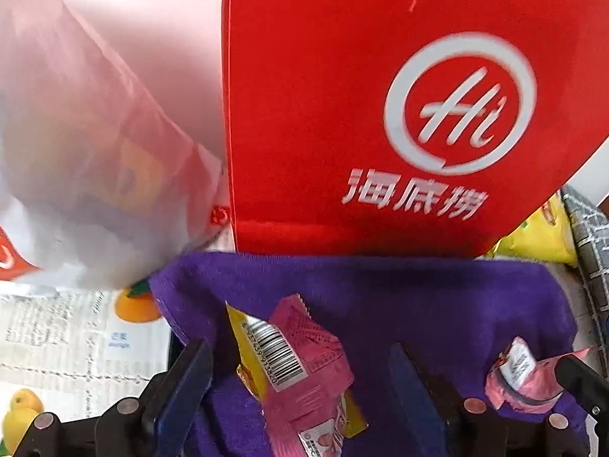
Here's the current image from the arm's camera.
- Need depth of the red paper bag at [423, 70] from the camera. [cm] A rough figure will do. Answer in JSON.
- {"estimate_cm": 11}
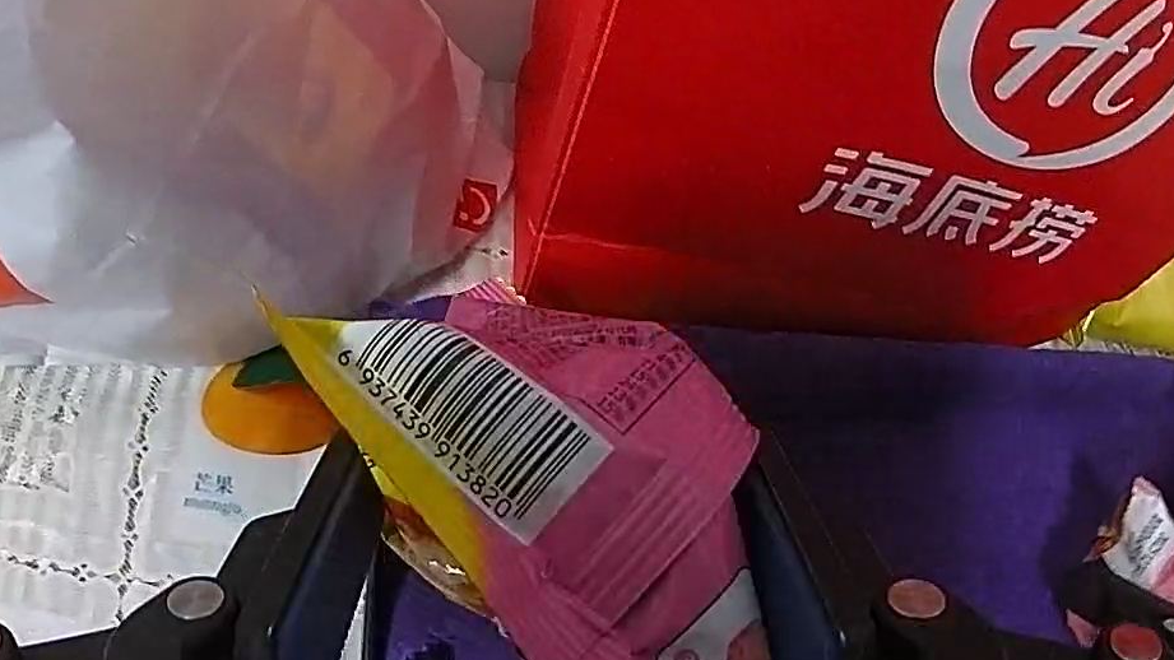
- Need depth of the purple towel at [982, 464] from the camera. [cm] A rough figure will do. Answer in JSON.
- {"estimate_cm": 25}
